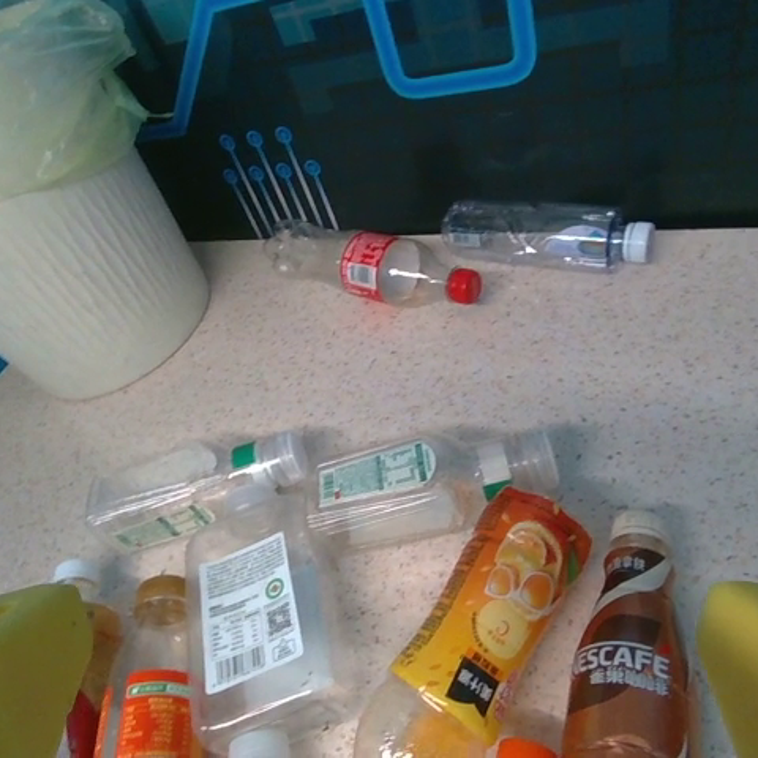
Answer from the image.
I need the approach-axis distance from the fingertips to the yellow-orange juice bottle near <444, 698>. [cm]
12.8
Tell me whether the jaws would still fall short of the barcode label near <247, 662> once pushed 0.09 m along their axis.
yes
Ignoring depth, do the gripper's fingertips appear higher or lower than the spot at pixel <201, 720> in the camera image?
higher
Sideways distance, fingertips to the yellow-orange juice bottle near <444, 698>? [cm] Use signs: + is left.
-2.8
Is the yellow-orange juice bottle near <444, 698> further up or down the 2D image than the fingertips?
down
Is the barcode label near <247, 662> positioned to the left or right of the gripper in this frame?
left
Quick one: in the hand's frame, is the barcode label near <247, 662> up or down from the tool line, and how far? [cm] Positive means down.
21.9
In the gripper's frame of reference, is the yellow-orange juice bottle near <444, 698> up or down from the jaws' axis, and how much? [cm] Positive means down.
19.0
